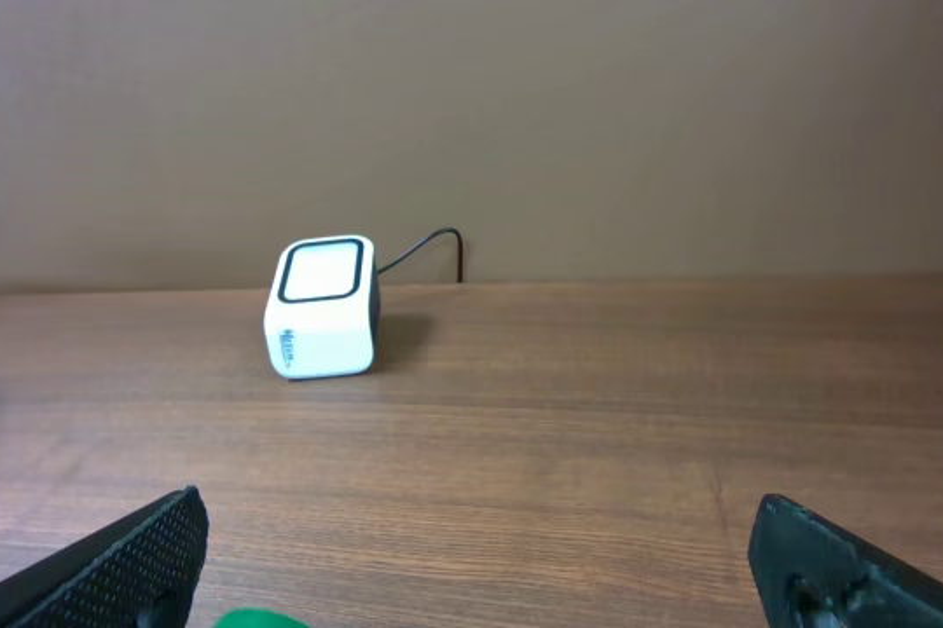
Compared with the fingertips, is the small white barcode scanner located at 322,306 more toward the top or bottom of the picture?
top
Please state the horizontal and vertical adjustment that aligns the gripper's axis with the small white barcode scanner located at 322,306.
left 13.3 cm; down 12.0 cm
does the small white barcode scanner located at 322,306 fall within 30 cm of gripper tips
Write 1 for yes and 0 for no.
0
